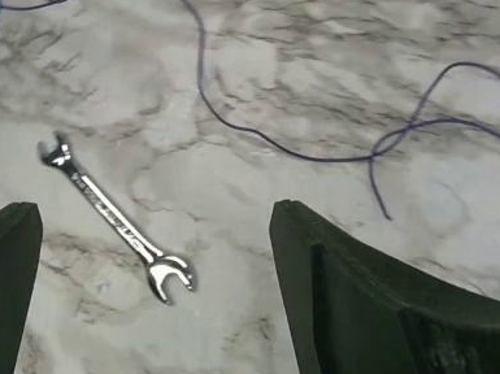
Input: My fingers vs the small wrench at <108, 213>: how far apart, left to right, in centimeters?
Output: Left 3.8 centimeters
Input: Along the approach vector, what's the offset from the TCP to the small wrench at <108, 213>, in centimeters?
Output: ~10.1 centimeters
